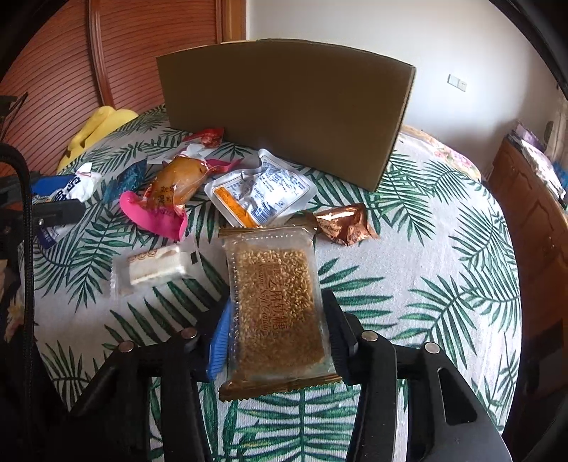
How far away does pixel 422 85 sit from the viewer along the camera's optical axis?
115.0 cm

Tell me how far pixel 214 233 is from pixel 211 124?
0.160m

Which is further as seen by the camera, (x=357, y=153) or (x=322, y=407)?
(x=357, y=153)

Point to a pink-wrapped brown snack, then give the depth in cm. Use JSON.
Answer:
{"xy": [170, 192], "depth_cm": 14.5}

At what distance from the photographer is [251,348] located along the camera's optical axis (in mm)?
91

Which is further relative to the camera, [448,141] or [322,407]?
[448,141]

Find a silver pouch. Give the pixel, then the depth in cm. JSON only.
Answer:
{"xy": [262, 192], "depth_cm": 16.4}

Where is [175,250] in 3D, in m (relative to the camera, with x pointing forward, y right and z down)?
(0.130, -0.066, 0.010)

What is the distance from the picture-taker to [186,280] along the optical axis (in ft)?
0.433

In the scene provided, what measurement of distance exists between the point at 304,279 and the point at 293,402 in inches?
2.67

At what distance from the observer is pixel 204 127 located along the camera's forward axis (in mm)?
244

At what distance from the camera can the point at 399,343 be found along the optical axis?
10.7 cm

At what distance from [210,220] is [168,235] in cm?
3.5

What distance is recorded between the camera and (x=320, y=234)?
159 mm

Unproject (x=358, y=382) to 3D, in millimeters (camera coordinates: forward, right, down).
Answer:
(63, 29, 54)

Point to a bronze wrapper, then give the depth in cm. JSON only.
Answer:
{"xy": [344, 224], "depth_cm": 14.3}

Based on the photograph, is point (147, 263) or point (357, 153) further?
point (357, 153)

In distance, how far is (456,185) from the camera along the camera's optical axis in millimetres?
214

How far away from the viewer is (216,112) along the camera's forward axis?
0.217 m

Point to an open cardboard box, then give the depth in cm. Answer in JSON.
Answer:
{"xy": [284, 106], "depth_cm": 17.2}

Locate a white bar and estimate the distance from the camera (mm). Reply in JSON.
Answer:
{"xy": [152, 266], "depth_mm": 122}

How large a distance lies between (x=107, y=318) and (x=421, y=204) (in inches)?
11.29
